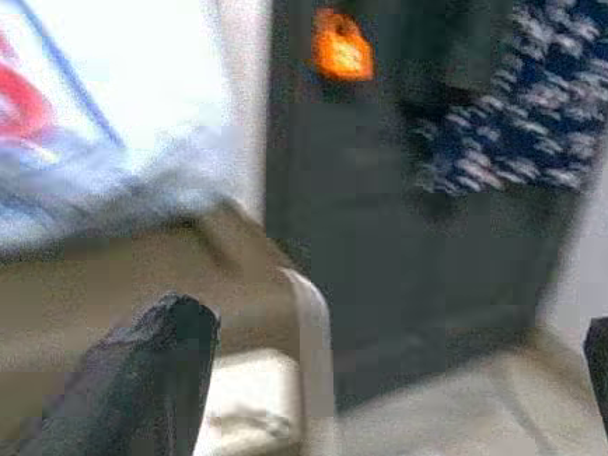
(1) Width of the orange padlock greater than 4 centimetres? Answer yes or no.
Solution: Yes.
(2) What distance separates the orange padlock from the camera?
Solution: It's about 75.8 centimetres away.
